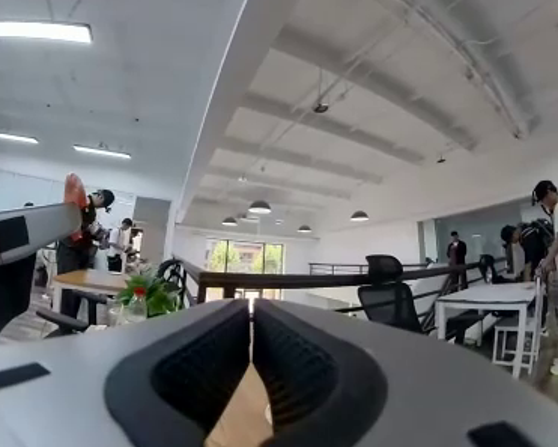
- Tell me the distance between the camera and the surface at (110, 83). Give it in feet.
- 8.8 feet
- Estimate the distance from the camera to the surface at (358, 237). Give it in feet.
- 24.0 feet
- Given the surface at (257, 205) and the surface at (339, 184), return the one farther from the camera.
- the surface at (339, 184)
- Say which is nearer to the lens: the surface at (62, 164) or the surface at (328, 48).
- the surface at (328, 48)
- At what distance from the camera does the surface at (110, 170) appear (feet)?
- 14.6 feet
- Report the point-to-point distance between the surface at (328, 48) and the surface at (110, 170). Give it in feet.
- 17.2 feet
